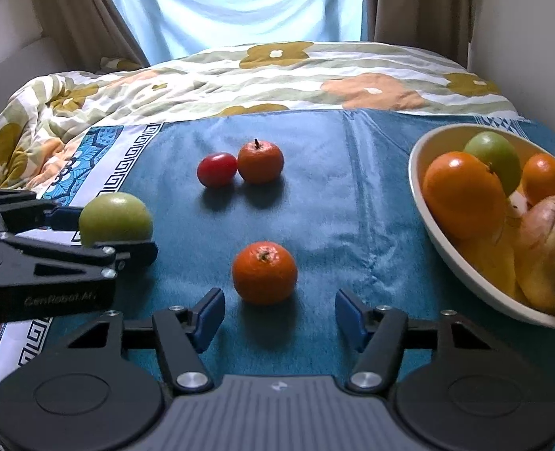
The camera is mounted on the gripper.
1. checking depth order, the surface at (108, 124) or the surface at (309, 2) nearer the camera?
the surface at (108, 124)
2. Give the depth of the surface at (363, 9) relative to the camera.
112.2 cm
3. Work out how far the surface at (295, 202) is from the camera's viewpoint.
22.6 cm
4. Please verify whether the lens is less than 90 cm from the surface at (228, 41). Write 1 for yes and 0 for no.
0
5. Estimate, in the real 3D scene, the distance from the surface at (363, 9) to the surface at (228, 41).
71.3 cm
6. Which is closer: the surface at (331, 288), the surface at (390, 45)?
the surface at (331, 288)
